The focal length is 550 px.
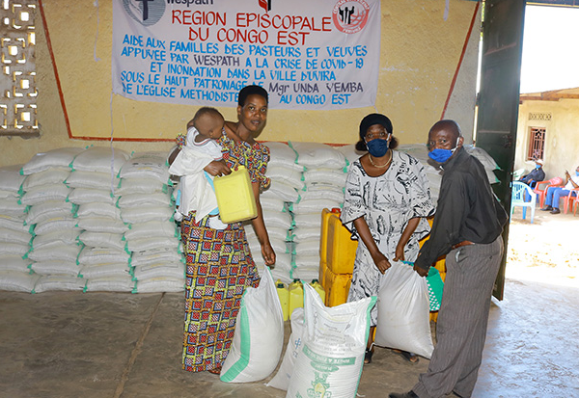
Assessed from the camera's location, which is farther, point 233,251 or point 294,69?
point 294,69

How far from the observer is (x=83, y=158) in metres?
4.94

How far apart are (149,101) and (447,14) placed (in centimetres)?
322

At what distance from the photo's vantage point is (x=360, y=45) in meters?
5.74

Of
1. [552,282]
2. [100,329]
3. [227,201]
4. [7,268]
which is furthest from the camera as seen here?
[552,282]

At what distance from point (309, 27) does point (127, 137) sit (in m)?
2.19

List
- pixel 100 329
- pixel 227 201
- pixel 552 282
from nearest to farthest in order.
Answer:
pixel 227 201, pixel 100 329, pixel 552 282

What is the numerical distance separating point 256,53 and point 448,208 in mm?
3340

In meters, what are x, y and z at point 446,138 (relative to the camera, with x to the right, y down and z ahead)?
(0.85, -0.33, 3.00)

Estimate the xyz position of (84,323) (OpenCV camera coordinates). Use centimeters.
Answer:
(-161, 98, 429)

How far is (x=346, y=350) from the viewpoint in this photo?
9.01ft

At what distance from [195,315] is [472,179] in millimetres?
1799

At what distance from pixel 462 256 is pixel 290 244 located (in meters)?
2.48

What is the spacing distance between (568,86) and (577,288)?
23.5 ft

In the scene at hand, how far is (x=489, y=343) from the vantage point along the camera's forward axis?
421cm

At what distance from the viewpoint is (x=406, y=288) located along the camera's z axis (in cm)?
347

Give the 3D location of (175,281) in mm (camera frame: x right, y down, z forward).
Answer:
(-1052, 764, 5045)

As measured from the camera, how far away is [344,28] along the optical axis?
224 inches

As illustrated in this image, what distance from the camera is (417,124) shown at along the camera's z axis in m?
5.96

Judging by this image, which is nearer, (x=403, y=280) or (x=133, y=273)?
(x=403, y=280)

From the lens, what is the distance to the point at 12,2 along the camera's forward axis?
18.1 ft

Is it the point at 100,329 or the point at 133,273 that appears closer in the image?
the point at 100,329

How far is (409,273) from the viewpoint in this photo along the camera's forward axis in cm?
348
